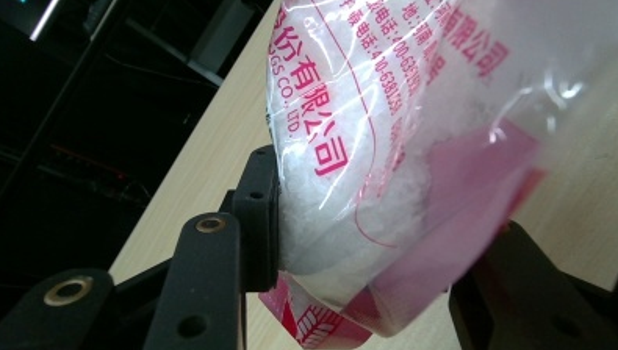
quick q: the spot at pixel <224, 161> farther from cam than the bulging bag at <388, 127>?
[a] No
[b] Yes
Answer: [b] Yes
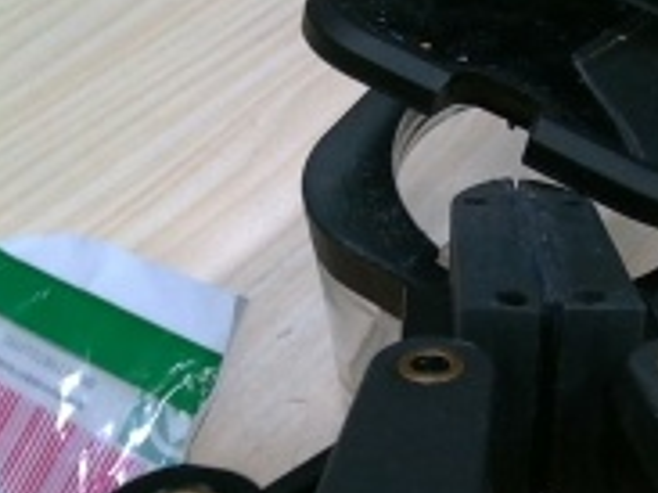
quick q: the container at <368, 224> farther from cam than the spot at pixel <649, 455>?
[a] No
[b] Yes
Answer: [b] Yes
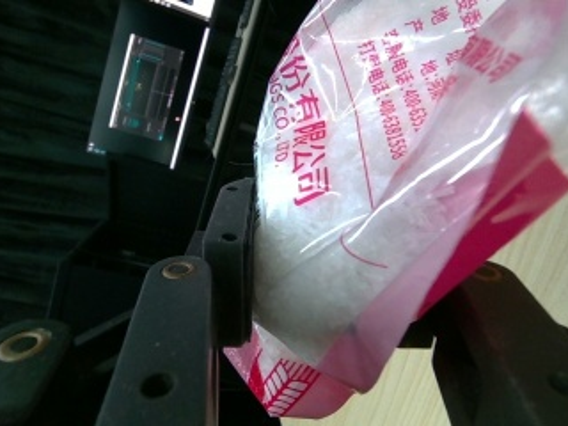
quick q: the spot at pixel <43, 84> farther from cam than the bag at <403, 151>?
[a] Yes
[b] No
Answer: [a] Yes
